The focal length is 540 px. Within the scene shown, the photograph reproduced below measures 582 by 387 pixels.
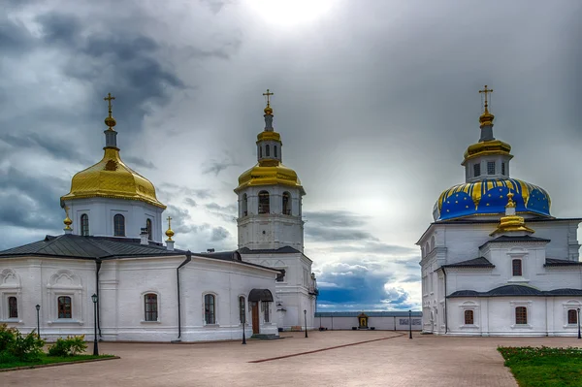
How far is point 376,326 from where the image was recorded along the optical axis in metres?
55.9

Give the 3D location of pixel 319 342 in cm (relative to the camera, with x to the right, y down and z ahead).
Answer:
(149, 778, 2811)

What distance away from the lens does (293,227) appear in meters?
49.0

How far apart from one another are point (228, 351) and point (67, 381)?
384 inches

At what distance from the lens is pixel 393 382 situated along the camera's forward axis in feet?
40.7

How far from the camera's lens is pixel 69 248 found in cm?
2994

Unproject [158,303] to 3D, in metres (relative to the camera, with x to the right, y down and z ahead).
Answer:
(-6.93, 5.74, 28.27)

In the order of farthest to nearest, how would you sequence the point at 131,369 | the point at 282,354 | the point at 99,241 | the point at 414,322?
1. the point at 414,322
2. the point at 99,241
3. the point at 282,354
4. the point at 131,369

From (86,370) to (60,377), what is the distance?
141cm

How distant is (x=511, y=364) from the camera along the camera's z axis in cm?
1565

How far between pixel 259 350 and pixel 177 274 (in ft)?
25.6

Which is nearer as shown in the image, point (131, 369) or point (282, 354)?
point (131, 369)

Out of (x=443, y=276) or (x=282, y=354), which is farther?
(x=443, y=276)

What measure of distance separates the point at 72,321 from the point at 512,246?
28.1 m

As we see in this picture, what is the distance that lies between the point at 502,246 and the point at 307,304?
2023cm

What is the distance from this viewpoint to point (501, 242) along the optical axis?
37.0 metres

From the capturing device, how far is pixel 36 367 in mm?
15031

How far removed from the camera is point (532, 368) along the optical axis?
14.3 m

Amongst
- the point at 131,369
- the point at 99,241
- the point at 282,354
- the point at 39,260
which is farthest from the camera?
the point at 99,241

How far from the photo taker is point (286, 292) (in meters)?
47.5

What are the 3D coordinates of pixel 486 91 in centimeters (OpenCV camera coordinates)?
(1822, -950, 5034)

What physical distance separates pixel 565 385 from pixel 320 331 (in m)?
40.2

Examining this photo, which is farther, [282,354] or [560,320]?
[560,320]
